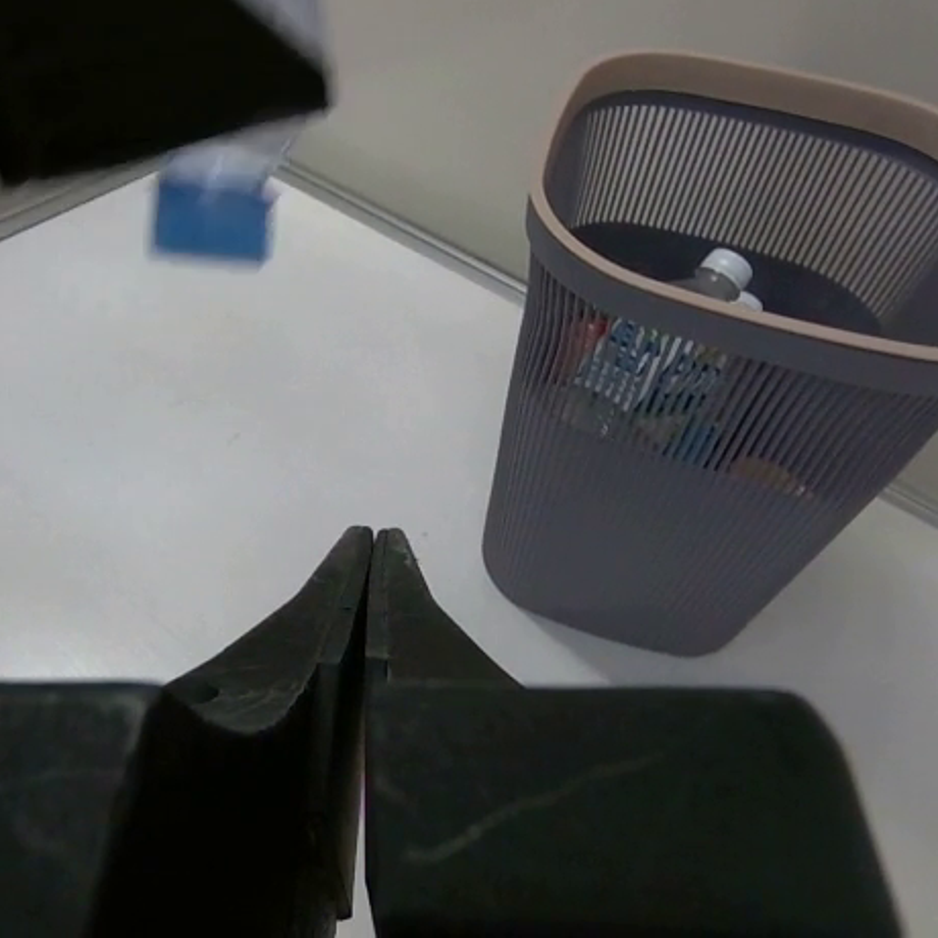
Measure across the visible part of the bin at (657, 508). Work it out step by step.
Physical size ≈ 35.0 cm
Opposite edges: (733, 636), (810, 79)
Apparent size = √((810 − 733)² + (636 − 79)²) = 562 px
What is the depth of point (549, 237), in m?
0.358
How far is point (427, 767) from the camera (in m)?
0.031
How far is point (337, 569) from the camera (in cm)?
12.0
